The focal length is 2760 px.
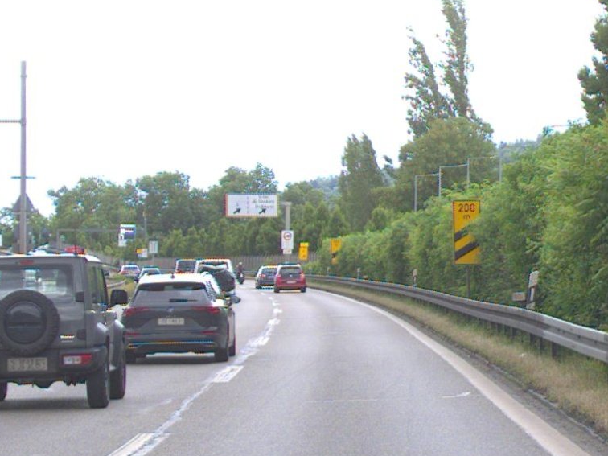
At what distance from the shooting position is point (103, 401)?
29.0m

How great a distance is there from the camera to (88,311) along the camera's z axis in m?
29.1

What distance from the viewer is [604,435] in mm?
23217

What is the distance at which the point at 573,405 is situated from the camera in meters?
27.9

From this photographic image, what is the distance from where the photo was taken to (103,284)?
95.8 ft

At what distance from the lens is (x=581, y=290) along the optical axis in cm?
3615

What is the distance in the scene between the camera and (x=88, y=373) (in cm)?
2900

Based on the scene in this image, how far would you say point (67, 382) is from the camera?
2927 cm
